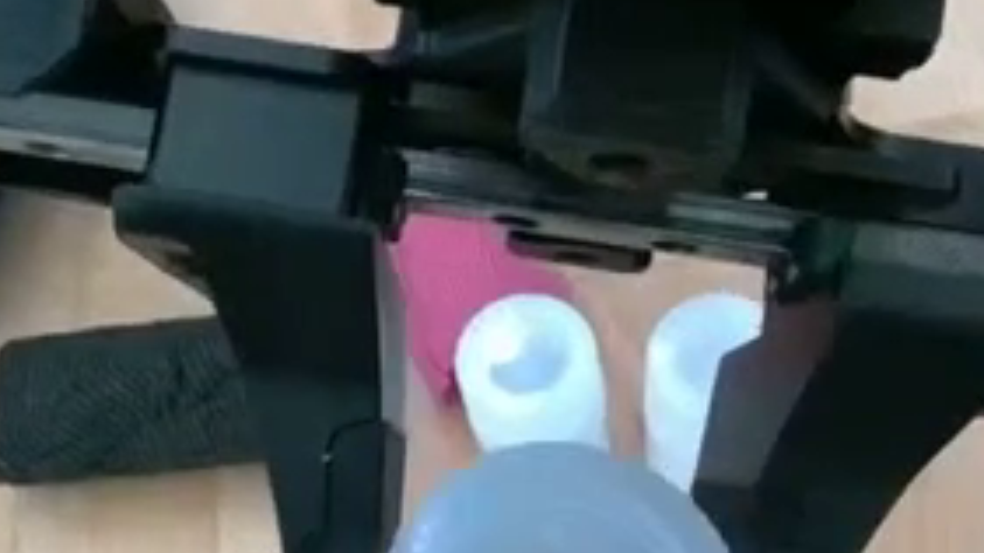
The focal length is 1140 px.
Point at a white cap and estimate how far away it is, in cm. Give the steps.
Position in the image: (530, 372)
Edge pixels: (456, 374), (600, 369)
Size in the image = sqrt((600 - 456)**2 + (374 - 369)**2) = 144 px
True size ~ 3.1 cm
Depth = focal length * true size / size in the image = 1140 * 3.1 / 144 = 24.5 cm
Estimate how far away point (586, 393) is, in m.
0.25
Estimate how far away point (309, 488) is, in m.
0.13
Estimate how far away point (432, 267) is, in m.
0.29
